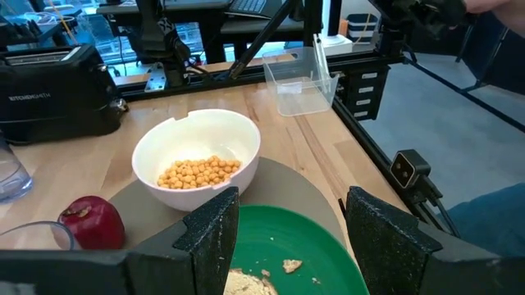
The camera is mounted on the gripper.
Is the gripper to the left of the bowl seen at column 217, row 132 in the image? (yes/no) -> no
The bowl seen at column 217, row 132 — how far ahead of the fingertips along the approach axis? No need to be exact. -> 34 centimeters
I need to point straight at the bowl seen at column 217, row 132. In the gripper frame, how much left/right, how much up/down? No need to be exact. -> left: 9 centimeters, down: 7 centimeters
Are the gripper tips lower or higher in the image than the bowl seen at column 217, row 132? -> lower
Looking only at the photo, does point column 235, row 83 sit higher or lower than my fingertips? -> higher
